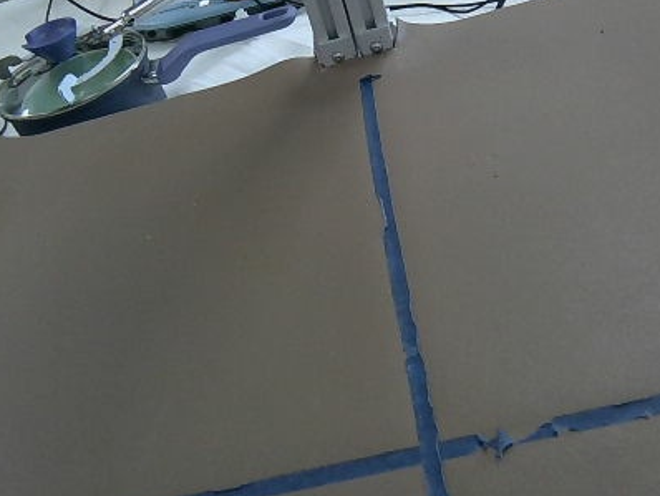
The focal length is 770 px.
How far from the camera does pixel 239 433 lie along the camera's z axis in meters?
0.406

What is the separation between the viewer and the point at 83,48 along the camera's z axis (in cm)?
81.1

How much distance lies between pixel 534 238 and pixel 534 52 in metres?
0.205

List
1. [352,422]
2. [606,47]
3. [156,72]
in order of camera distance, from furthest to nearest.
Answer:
[156,72] → [606,47] → [352,422]

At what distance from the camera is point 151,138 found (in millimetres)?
649

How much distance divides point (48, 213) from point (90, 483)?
0.268 m

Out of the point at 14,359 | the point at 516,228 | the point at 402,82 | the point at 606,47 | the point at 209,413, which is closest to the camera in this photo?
the point at 209,413

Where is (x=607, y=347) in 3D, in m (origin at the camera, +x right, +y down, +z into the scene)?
(0.138, 0.049, 0.379)

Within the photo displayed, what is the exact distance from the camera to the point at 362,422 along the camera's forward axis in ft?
1.280

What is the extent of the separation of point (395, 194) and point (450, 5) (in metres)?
0.449

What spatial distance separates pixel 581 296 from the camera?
0.407 m

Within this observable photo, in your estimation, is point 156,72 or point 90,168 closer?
point 90,168

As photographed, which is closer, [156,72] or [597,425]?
[597,425]

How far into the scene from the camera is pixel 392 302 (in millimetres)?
441

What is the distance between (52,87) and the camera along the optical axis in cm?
76.6

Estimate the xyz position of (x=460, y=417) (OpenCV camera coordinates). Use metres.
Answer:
(0.063, 0.082, 0.375)

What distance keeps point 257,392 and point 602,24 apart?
0.392 m

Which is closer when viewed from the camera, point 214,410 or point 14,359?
point 214,410

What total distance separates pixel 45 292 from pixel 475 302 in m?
0.300

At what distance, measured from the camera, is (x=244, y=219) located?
0.536m

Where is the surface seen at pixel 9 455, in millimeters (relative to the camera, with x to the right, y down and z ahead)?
(-180, 116, 442)

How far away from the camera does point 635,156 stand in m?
0.470

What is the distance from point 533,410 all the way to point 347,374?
100mm
